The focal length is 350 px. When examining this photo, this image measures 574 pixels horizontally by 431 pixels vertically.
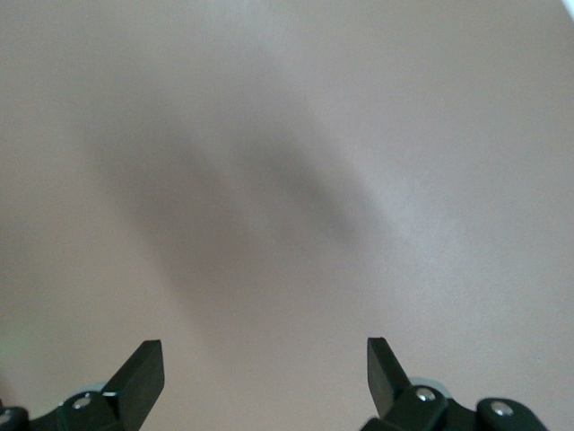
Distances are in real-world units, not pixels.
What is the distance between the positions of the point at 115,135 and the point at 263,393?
1.359 ft

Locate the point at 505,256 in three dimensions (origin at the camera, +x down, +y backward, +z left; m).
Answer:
(0.045, -0.396, -0.249)

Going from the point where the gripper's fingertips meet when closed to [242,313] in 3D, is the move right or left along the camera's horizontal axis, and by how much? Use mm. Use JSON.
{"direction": "left", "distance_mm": 52}

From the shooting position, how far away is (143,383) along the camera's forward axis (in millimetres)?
128

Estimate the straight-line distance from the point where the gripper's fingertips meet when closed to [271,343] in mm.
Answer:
314

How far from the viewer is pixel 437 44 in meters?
0.403

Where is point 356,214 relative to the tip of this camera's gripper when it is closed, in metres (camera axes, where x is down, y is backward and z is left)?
(-0.063, -0.266, -0.094)

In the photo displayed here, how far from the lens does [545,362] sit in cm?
39.2

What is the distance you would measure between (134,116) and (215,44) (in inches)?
5.92

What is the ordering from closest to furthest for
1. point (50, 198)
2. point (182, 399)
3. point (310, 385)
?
point (310, 385) < point (182, 399) < point (50, 198)

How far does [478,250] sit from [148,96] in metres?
0.471

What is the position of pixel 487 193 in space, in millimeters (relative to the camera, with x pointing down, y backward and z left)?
(-27, -398, -229)

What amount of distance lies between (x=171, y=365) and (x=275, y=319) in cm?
17.0

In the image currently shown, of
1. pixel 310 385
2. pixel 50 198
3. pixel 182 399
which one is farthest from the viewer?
pixel 50 198

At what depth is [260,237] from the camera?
0.456 metres

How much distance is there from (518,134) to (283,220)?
290mm

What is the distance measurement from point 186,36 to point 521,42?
40.9cm

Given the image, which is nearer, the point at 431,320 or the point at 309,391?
the point at 431,320

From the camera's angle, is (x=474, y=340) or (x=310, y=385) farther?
(x=310, y=385)

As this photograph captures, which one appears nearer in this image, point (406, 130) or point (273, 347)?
point (406, 130)

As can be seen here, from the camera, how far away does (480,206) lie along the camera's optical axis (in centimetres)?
40.0

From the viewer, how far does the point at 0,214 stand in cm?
53.6

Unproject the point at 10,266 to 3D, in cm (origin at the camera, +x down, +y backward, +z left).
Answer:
(7.7, -53.6, 43.5)

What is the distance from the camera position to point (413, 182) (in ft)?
1.359

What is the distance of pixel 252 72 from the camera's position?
1.475 ft

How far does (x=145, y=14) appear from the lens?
0.477 metres

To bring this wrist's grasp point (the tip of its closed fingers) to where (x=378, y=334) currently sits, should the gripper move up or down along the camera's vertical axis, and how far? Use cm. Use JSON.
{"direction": "down", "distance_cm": 8.7}
